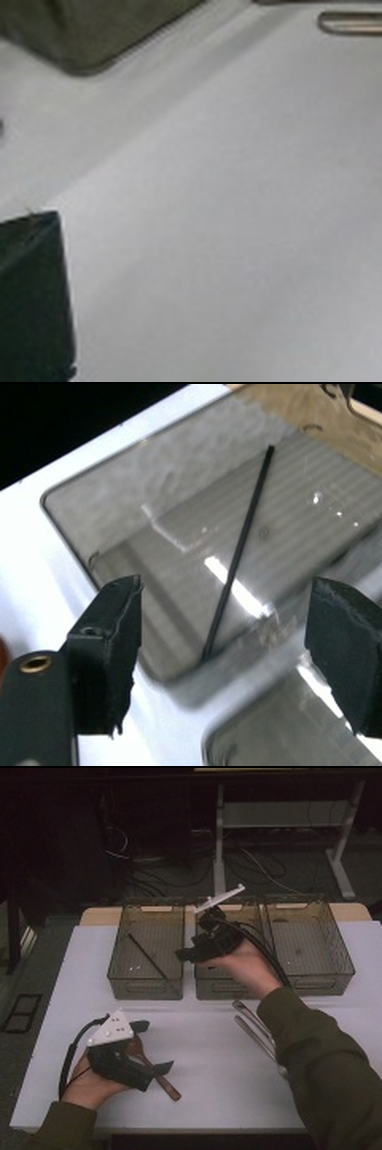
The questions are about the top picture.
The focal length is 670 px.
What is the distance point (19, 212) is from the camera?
0.205 metres

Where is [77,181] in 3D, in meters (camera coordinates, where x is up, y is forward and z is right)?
(0.003, 0.212, -0.033)

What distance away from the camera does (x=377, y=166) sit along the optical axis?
21.0 cm

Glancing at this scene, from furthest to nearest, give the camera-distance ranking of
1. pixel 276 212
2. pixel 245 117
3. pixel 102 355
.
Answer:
pixel 245 117, pixel 276 212, pixel 102 355

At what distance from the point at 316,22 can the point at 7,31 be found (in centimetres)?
11.6

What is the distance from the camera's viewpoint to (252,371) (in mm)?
165

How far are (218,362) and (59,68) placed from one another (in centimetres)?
13.0

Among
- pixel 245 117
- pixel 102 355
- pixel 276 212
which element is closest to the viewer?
pixel 102 355

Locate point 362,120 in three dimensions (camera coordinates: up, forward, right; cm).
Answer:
(2.5, 22.5, 5.9)

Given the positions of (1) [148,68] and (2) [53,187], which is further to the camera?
(1) [148,68]

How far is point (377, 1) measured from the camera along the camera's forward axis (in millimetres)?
273

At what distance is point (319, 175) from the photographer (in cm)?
20.8

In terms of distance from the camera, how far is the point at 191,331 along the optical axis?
0.174 m

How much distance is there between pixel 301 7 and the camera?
0.893ft

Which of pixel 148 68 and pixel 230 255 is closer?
pixel 230 255

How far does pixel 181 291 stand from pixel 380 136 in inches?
3.48

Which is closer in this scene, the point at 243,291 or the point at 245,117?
the point at 243,291

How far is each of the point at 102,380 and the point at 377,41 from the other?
0.548 ft

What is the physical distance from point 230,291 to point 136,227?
36 millimetres

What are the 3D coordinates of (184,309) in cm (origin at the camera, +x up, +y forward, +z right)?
(-3.1, 17.8, -0.1)

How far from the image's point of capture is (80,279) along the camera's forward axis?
7.38 inches

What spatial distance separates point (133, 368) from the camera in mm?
168

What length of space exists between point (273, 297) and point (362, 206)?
4.3 cm
